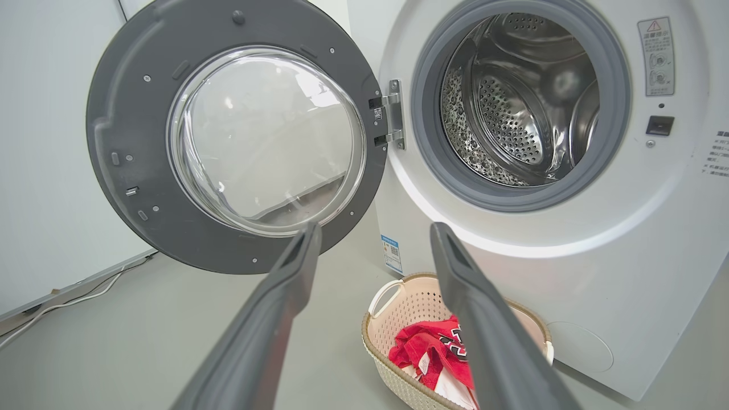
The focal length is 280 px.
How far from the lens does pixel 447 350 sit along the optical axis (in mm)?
526

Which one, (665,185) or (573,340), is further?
(573,340)

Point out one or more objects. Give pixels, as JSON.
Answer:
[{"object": "perforated steel drum", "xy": [512, 124]}]

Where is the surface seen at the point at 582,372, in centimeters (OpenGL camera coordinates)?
(42.1, -27.8, -51.5)

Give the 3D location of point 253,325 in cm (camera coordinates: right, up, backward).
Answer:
(-2.9, -2.6, -7.3)

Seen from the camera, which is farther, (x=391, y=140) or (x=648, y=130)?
(x=391, y=140)

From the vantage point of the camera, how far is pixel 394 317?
0.622 metres

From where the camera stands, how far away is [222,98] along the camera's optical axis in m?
0.375

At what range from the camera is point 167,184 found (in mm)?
387

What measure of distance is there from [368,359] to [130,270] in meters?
1.117

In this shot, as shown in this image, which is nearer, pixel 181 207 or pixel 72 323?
pixel 181 207

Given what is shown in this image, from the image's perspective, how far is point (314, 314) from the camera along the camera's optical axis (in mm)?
803

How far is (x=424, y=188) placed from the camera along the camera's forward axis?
0.618m

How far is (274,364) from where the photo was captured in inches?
2.85

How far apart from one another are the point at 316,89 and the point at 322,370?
58.2cm

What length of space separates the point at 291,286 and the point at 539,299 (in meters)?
0.561

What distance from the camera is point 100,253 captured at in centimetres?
96.6

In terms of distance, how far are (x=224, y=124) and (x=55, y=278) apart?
1036mm
